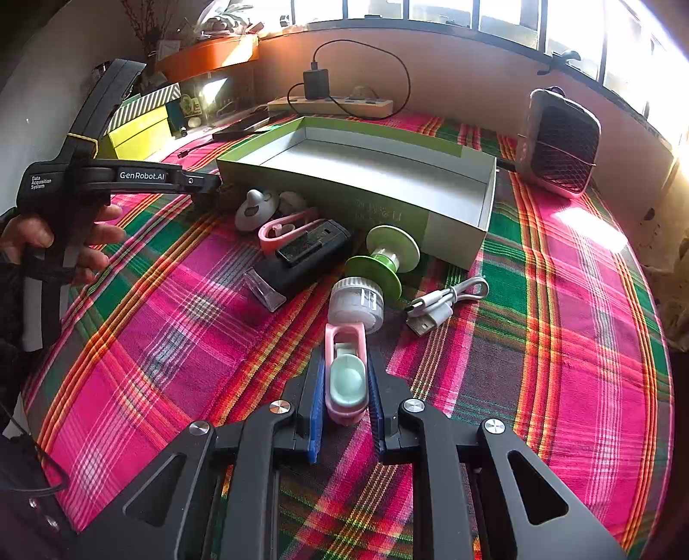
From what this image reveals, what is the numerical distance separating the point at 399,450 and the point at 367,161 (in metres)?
0.27

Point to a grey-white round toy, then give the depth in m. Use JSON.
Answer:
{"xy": [254, 209], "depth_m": 0.182}

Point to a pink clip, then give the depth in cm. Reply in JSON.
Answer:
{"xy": [280, 230], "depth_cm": 17.2}

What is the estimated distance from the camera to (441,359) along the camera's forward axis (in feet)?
0.42

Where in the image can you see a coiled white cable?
(443, 301)

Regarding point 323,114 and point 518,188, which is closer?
point 518,188

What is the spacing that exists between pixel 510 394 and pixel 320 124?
33.8 centimetres

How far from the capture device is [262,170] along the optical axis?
0.20 m

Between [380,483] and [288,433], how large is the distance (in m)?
0.06

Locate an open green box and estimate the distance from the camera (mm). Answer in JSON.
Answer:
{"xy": [327, 196], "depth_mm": 182}

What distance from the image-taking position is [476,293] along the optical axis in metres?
0.15

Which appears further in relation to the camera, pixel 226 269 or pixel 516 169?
pixel 516 169

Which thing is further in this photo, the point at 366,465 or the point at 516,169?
the point at 516,169

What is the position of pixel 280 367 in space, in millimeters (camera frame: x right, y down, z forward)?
(-32, 40, 128)

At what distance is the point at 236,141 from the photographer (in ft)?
1.13

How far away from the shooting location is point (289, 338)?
0.14m

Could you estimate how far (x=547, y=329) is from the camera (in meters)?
0.13

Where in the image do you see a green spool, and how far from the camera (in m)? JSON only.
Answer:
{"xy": [383, 260], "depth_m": 0.140}

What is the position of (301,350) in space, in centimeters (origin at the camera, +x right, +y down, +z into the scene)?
(-2.1, 3.2, 13.3)

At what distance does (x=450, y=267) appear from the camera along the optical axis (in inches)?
6.58

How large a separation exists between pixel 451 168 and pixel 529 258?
5.35 inches

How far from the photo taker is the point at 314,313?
0.15m

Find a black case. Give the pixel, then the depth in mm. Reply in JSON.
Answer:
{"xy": [305, 256], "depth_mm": 149}
